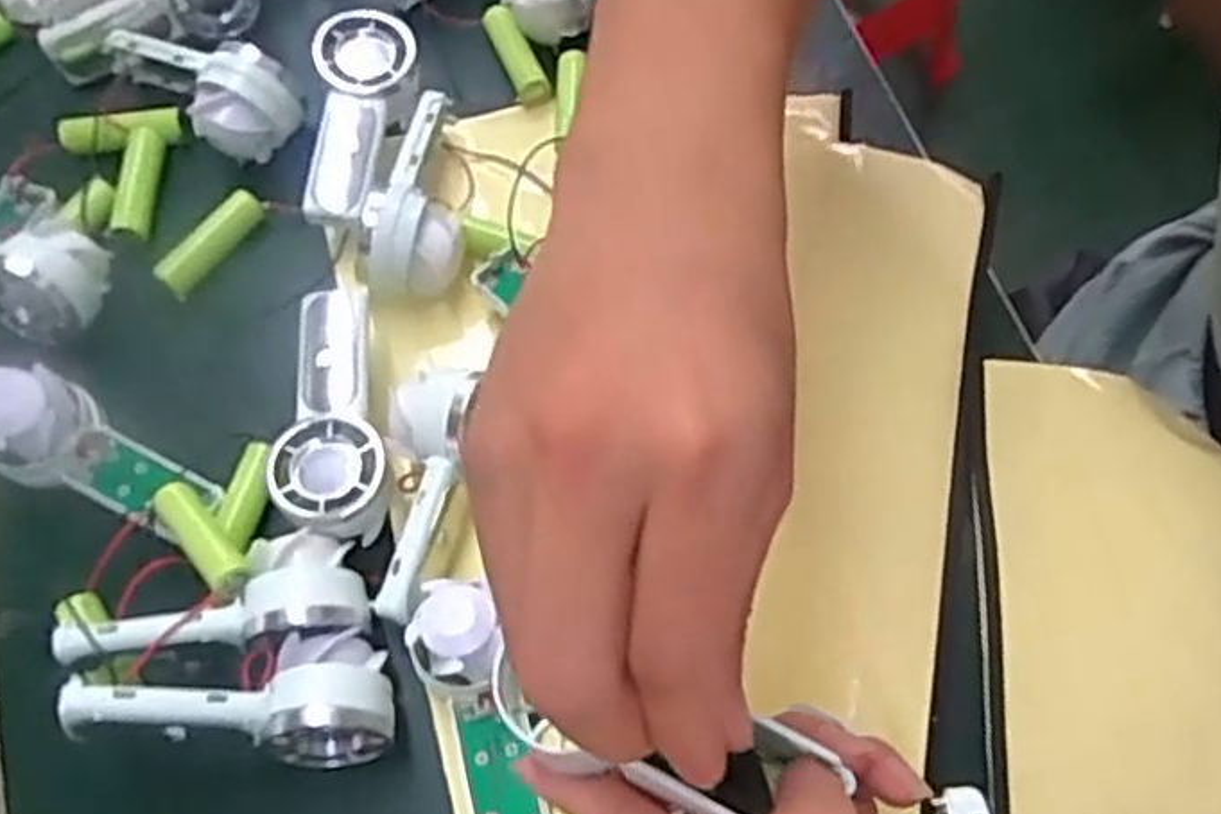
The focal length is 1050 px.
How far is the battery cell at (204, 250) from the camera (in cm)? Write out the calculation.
Opposite edges: (165, 288), (260, 199)
True size ≈ 5.3 cm
Size in pixels = sqrt((260 - 165)^2 + (288 - 199)^2) = 130 px
Distance = focal length * true size / size in pixels = 1050 * 5.3 / 130 = 42.8 cm
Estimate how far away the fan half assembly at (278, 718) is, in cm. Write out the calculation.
Opposite edges: (62, 728), (392, 678)
True size ≈ 10.4 cm
Size in pixels = sqrt((392 - 62)^2 + (728 - 678)^2) = 334 px
Distance = focal length * true size / size in pixels = 1050 * 10.4 / 334 = 32.7 cm
